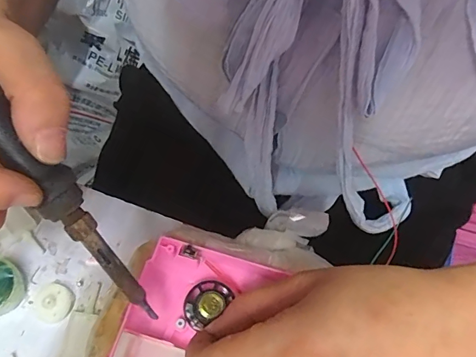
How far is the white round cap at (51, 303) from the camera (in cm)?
25.5
